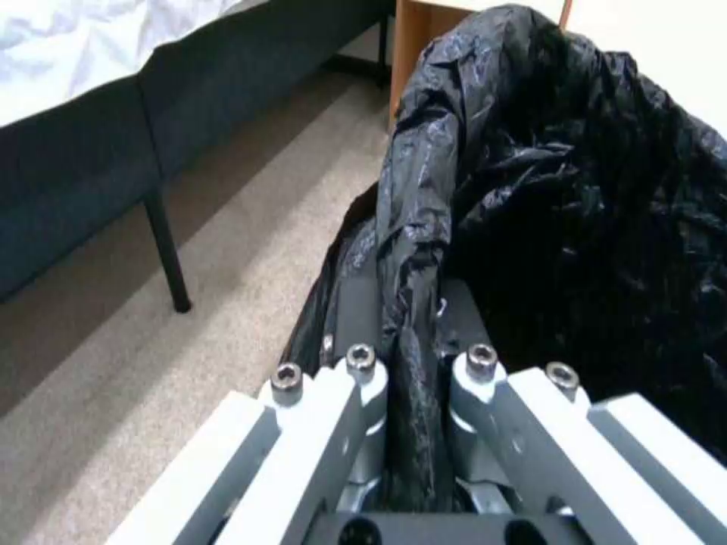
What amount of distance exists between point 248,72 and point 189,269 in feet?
0.983

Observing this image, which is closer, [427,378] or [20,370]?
[427,378]

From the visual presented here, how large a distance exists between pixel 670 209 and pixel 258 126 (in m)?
1.063

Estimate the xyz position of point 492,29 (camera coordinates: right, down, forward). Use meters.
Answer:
(0.050, -0.070, 0.143)

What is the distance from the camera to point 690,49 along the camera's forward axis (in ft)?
3.063

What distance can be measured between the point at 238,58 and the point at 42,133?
0.304m

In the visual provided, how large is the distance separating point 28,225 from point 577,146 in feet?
1.599

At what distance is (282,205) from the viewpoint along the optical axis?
85.3cm

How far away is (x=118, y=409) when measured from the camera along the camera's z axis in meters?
0.525

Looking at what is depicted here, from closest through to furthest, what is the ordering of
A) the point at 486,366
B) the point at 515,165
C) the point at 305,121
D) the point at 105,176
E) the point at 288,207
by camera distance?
1. the point at 486,366
2. the point at 515,165
3. the point at 105,176
4. the point at 288,207
5. the point at 305,121

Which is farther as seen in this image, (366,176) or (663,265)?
(366,176)

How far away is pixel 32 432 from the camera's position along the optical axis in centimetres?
49.7

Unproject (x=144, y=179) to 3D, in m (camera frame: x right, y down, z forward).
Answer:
(-0.296, -0.092, 0.493)

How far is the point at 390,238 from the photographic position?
0.114 meters

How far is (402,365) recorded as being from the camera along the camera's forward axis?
0.314 feet

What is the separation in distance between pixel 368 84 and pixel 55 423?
1.136 meters

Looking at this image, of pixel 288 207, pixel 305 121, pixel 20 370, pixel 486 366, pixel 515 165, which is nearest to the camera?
pixel 486 366

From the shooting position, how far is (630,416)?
0.074 m

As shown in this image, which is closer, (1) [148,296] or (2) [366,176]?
(1) [148,296]

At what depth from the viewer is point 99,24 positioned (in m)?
0.340

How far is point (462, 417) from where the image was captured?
0.092 meters

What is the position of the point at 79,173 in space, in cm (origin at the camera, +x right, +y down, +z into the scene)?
(-32.0, -8.2, 41.1)

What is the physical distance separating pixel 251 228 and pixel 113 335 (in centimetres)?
29.8
